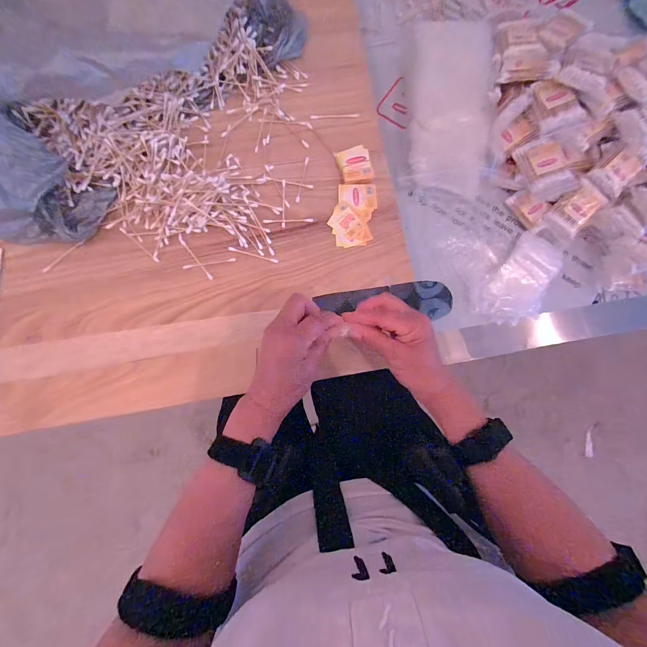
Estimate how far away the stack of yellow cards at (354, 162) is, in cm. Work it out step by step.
Opposite edges: (353, 147), (364, 183)
Physical size: about 5.5 cm
Apparent size = sqrt((364 - 353)^2 + (183 - 147)^2) = 38 px
Focal length: about 290 px
Depth = focal length * physical size / apparent size = 290 * 5.5 / 38 = 42.0 cm
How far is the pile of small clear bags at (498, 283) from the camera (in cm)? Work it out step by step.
Opposite edges: (453, 261), (563, 261)
Physical size: about 17.5 cm
Apparent size = 563 - 453 = 110 px
Depth = focal length * physical size / apparent size = 290 * 17.5 / 110 = 46.1 cm
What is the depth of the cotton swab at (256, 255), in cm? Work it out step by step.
Opposite edges: (228, 247), (278, 260)
Physical size: about 7.3 cm
Apparent size = sqrt((278 - 228)^2 + (260 - 247)^2) = 52 px
Depth = focal length * physical size / apparent size = 290 * 7.3 / 52 = 40.7 cm
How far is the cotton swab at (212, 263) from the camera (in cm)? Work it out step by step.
Opposite edges: (182, 267), (236, 259)
Physical size: about 7.6 cm
Apparent size = sqrt((236 - 182)^2 + (267 - 259)^2) = 55 px
Depth = focal length * physical size / apparent size = 290 * 7.6 / 55 = 40.1 cm
